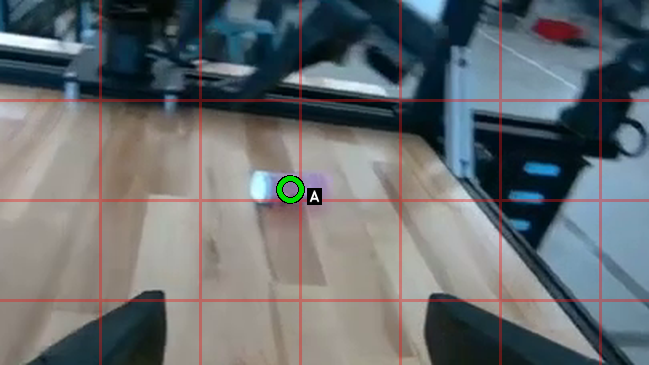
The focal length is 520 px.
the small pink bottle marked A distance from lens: 44.5 cm
